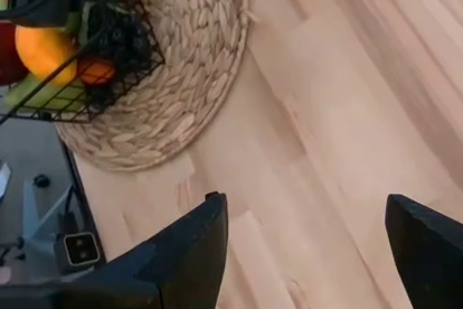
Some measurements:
tcp to the basket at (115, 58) along the approach axis, how far
Answer in inches. -> 14.5
Which direction and how far sideways to align the fingertips with the basket, in inches? Count right as positive. -> -8.5
